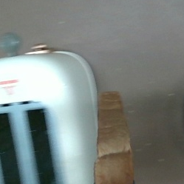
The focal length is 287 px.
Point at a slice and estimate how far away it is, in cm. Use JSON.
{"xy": [113, 154], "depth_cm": 14.7}
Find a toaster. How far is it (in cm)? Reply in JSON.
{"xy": [25, 148], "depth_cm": 33.0}
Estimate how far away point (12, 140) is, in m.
0.333
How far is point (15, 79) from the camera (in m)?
0.313
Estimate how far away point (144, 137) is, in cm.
49.2
